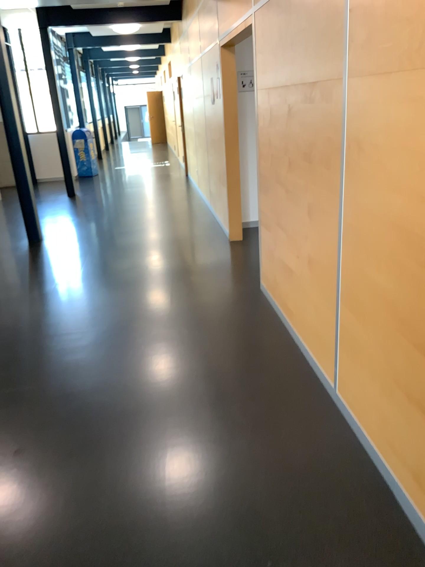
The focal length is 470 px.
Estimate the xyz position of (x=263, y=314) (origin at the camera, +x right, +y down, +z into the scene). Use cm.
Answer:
(40, 29, 365)

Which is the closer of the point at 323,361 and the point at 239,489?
the point at 239,489

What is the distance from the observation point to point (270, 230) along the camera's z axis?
3260 mm

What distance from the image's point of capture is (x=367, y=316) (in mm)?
1939

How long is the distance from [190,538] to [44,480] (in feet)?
2.44

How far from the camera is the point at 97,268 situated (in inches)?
192

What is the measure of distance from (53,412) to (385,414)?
1.72 metres

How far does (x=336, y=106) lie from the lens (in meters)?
1.99

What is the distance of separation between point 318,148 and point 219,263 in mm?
2651

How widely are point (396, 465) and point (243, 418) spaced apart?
0.83m

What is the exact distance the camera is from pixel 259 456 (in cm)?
216

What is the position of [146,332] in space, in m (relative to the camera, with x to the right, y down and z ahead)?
(-0.48, 0.40, 3.47)

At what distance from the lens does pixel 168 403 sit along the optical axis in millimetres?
2604

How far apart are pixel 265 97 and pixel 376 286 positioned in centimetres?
174

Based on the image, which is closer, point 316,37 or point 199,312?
point 316,37

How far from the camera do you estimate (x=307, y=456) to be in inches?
84.6

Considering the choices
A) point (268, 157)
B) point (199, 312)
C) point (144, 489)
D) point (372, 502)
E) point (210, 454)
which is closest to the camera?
point (372, 502)

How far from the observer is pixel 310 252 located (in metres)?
2.60

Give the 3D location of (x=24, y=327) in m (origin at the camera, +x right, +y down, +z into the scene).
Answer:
(-1.45, 0.39, 3.69)

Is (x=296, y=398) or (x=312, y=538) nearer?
(x=312, y=538)

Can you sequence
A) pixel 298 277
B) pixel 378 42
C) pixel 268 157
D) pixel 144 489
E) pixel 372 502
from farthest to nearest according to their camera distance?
pixel 268 157 > pixel 298 277 > pixel 144 489 > pixel 372 502 > pixel 378 42

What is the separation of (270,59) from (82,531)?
8.76ft

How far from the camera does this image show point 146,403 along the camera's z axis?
262 cm
